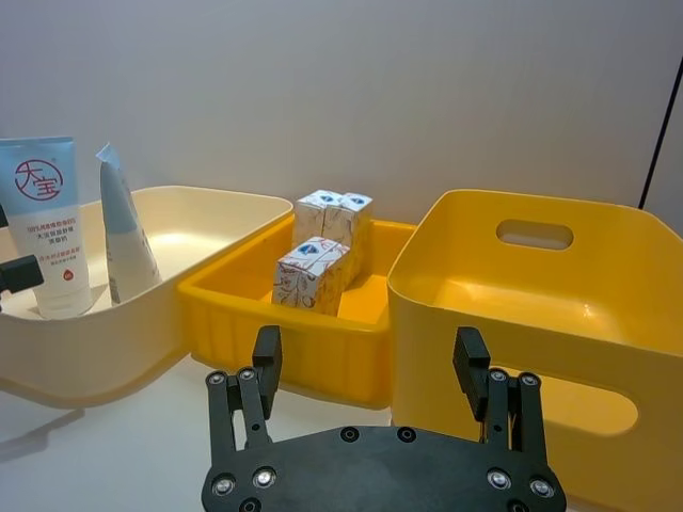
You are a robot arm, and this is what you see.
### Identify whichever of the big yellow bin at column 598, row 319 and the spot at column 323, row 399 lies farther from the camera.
The farther one is the big yellow bin at column 598, row 319.

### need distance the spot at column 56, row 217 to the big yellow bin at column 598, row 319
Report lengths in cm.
About 56.2 cm, straight-line.

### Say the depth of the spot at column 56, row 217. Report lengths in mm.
398 mm or so.

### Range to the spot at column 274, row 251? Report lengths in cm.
About 47.6 cm from the camera.

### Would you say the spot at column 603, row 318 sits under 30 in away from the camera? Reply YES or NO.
YES

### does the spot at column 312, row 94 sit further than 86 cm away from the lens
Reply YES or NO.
NO

